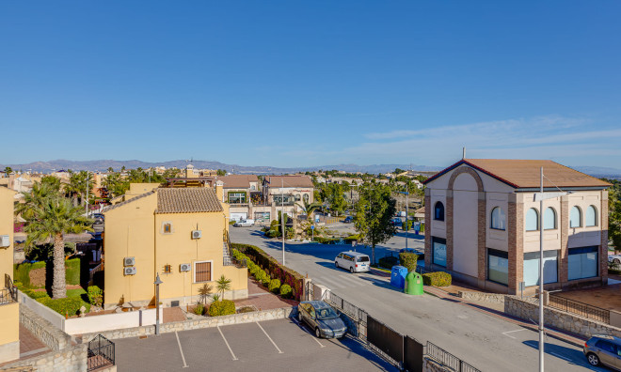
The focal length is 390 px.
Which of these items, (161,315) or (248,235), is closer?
(161,315)

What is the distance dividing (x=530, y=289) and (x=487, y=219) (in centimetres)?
563

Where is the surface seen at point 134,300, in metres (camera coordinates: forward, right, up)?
(23.66, -10.69, -6.92)

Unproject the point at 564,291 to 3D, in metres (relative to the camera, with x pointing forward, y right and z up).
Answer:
(28.64, 18.59, -7.76)

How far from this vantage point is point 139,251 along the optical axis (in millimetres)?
23734

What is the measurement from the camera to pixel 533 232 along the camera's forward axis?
2788 centimetres

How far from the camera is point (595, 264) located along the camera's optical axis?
31078 mm

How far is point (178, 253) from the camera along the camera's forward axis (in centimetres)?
2459

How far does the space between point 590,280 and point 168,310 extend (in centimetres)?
3129

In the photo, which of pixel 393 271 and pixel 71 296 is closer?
pixel 71 296

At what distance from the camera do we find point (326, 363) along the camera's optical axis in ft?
54.2

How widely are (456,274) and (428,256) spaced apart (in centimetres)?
356

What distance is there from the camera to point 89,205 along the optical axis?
7675 cm

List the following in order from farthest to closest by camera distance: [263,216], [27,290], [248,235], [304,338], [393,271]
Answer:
[263,216] → [248,235] → [393,271] → [27,290] → [304,338]

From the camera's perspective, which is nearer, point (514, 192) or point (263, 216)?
point (514, 192)

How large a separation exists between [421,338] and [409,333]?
0.78 meters

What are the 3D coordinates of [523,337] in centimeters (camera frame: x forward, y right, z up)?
(1945, 1061, -757)

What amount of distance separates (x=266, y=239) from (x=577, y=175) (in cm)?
3818

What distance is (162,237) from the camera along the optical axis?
24.2 m

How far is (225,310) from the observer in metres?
22.2

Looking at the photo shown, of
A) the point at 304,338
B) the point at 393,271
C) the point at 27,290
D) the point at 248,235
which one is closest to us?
the point at 304,338

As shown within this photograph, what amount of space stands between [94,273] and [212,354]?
643 inches

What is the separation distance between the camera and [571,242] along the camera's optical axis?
1163 inches
